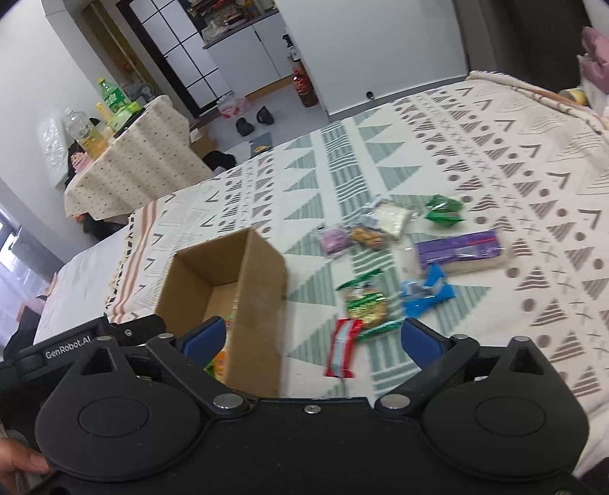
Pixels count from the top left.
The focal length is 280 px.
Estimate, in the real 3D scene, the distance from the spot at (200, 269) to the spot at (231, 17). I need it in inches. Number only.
106.0
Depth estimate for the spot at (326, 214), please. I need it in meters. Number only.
0.452
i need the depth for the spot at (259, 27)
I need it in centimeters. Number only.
187.8
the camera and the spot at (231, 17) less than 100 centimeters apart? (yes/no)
No
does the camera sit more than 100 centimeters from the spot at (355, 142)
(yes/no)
No
